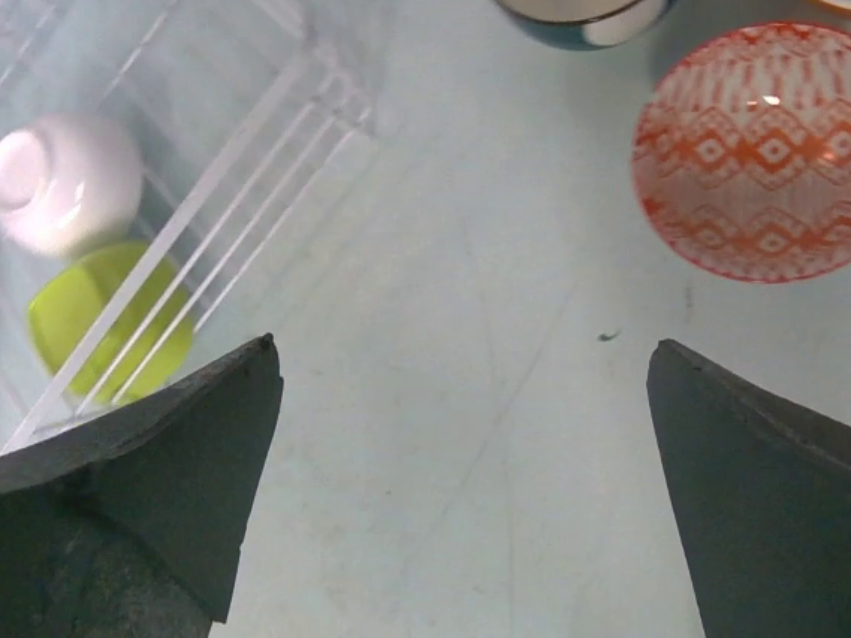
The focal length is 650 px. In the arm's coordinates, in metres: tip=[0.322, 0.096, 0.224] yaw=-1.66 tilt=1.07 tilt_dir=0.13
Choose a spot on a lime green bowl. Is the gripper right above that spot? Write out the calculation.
Lime green bowl: at (69, 302)
Going straight down, the gripper lands at: (615, 361)
Error right in the image: about -0.320 m
Error up in the image: about 0.037 m
Image right, in the arm's axes = (cos(yaw), sin(yaw)) = (cos(-1.66), sin(-1.66)) = (-0.089, -0.996)
Image up, in the arm's axes = (-sin(yaw), cos(yaw)) = (0.996, -0.089)
Move = error right * image right + error up * image up = -0.320 * (-0.089, -0.996) + 0.037 * (0.996, -0.089) = (0.065, 0.315) m
Target = tip + move = (0.322, 0.096) + (0.065, 0.315) = (0.387, 0.411) m
Distance to move = sqrt(0.065^2 + 0.315^2) = 0.322 m
Lined up (within 0.02 m)? 0.322 >= 0.02, so no
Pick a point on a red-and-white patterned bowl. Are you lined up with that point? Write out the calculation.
Red-and-white patterned bowl: at (778, 156)
Going straight down, the gripper lands at: (615, 361)
Error right in the image: about 0.085 m
Error up in the image: about 0.099 m
Image right, in the arm's axes = (cos(yaw), sin(yaw)) = (cos(-1.66), sin(-1.66)) = (-0.089, -0.996)
Image up, in the arm's axes = (-sin(yaw), cos(yaw)) = (0.996, -0.089)
Move = error right * image right + error up * image up = 0.085 * (-0.089, -0.996) + 0.099 * (0.996, -0.089) = (0.091, -0.093) m
Target = tip + move = (0.322, 0.096) + (0.091, -0.093) = (0.413, 0.003) m
Distance to move = sqrt(0.091^2 + (-0.093)^2) = 0.130 m
Lined up (within 0.02 m)? 0.130 >= 0.02, so no
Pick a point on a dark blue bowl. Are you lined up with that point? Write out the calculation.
Dark blue bowl: at (597, 32)
Going straight down, the gripper lands at: (615, 361)
Error right in the image: about 0.005 m (measured in the arm's xy plane; from this camera angle, the point appears left of the landing spot)
Error up in the image: about 0.161 m
Image right, in the arm's axes = (cos(yaw), sin(yaw)) = (cos(-1.66), sin(-1.66)) = (-0.089, -0.996)
Image up, in the arm's axes = (-sin(yaw), cos(yaw)) = (0.996, -0.089)
Move = error right * image right + error up * image up = 0.005 * (-0.089, -0.996) + 0.161 * (0.996, -0.089) = (0.160, -0.019) m
Target = tip + move = (0.322, 0.096) + (0.160, -0.019) = (0.482, 0.077) m
Distance to move = sqrt(0.160^2 + (-0.019)^2) = 0.161 m
Lined up (within 0.02 m)? 0.161 >= 0.02, so no
